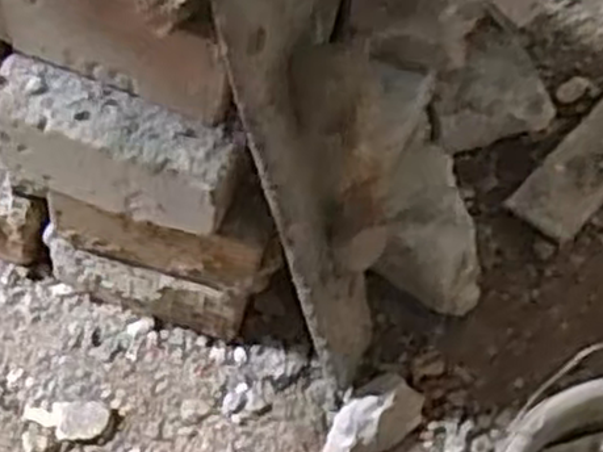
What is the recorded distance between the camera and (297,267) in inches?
33.02

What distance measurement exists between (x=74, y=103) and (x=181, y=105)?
86 mm

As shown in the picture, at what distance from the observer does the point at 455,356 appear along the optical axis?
1053mm

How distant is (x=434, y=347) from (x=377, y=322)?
0.064 meters

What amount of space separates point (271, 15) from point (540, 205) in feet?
1.725

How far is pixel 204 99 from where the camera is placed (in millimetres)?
747

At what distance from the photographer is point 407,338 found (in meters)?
1.015

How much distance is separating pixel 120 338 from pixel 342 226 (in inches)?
10.99

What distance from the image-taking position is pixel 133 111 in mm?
774

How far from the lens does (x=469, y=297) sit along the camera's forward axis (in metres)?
1.021

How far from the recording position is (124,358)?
980 millimetres

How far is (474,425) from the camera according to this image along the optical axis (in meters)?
0.993

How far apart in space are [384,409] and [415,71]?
1.081 ft

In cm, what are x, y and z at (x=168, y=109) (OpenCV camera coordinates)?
(-10.4, -9.0, 77.3)

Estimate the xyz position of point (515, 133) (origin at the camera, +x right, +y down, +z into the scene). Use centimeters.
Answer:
(23.8, -10.2, 115.4)

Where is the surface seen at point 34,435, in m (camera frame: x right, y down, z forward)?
(-0.258, 0.203, 0.922)

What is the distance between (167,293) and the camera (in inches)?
37.28
